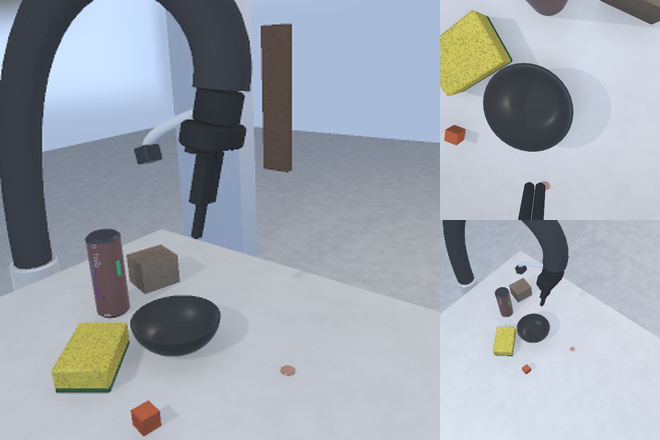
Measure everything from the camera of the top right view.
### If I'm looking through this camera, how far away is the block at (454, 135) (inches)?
Approx. 10.9 inches.

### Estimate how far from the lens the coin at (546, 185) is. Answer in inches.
Approx. 12.0 inches.

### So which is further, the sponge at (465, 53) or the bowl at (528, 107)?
The bowl.

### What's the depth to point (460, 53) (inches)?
Approx. 8.5 inches.

